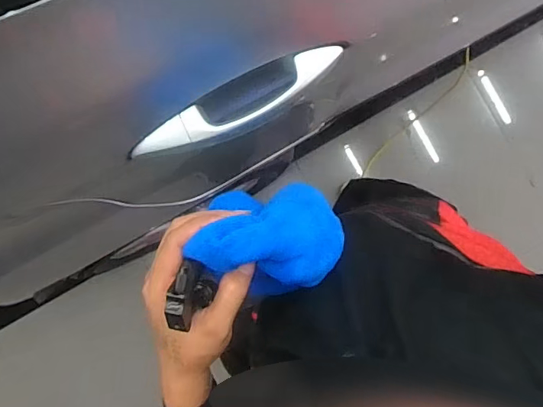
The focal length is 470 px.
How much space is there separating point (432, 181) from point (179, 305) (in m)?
1.24

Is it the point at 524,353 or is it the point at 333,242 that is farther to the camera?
the point at 333,242

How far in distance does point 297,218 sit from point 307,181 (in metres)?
1.06

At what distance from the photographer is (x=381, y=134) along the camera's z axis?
1423 mm

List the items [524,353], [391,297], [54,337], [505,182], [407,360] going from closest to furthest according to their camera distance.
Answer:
[524,353]
[407,360]
[391,297]
[505,182]
[54,337]

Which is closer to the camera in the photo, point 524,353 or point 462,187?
point 524,353

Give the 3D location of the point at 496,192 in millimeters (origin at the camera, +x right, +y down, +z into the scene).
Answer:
(668, -34, 1396)

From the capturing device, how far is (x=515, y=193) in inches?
54.07

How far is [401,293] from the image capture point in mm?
345

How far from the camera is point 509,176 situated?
137.7 centimetres

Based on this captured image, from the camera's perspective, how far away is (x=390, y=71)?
2.997 feet

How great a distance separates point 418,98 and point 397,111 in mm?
66

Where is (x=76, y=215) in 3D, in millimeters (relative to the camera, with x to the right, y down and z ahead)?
(-326, 20, 796)

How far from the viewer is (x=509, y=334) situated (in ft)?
0.84

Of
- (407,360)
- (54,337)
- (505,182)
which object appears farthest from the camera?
(54,337)

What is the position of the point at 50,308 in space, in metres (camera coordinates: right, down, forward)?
(-0.814, 0.386, 1.758)

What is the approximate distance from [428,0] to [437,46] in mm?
85

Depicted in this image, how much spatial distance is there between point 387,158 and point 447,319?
1205mm

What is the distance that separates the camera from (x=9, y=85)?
0.53 m

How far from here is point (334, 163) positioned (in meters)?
1.47

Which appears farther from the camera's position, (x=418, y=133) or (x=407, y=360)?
(x=418, y=133)

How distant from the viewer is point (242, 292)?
0.38 metres

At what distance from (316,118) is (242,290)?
63.9 centimetres
